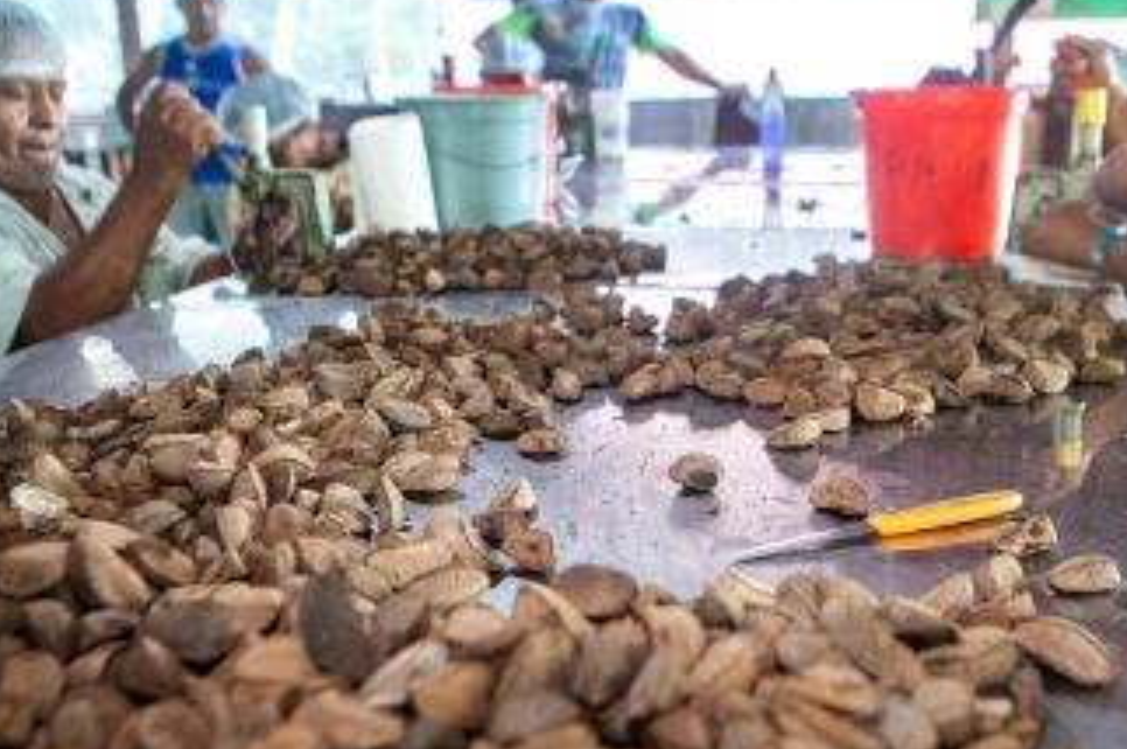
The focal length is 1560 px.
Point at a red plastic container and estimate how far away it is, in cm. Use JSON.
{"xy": [939, 169], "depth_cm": 232.0}
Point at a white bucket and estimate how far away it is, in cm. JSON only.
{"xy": [390, 176], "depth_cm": 256.4}
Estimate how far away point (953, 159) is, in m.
2.31
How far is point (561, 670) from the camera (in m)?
1.10
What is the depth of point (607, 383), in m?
1.68
